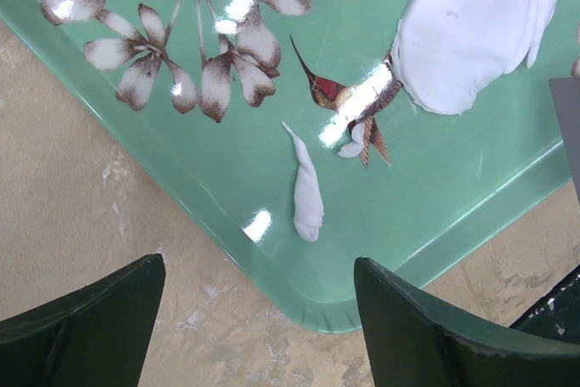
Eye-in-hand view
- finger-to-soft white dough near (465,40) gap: 15.2 cm
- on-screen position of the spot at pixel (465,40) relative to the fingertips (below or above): above
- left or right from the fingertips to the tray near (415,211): right
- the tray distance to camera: 21.8 cm
